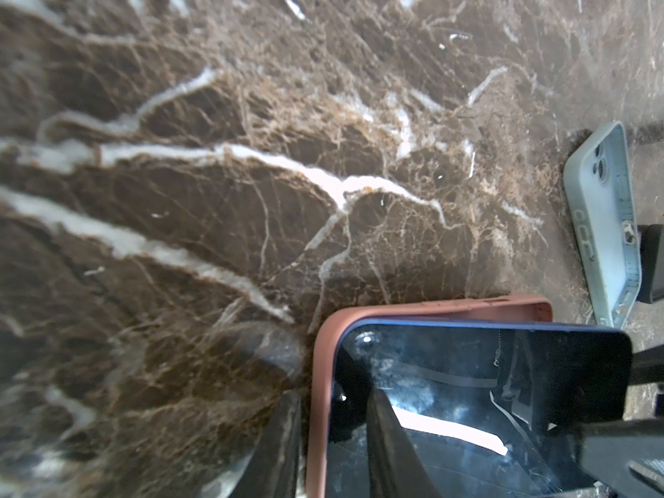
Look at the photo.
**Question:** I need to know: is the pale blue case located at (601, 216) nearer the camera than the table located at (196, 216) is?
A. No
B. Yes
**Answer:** A.

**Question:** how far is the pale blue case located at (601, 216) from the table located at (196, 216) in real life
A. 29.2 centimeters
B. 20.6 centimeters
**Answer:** A.

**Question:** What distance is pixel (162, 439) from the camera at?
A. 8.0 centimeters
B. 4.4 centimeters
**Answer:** A.

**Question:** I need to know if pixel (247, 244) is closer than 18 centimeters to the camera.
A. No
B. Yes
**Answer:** B.

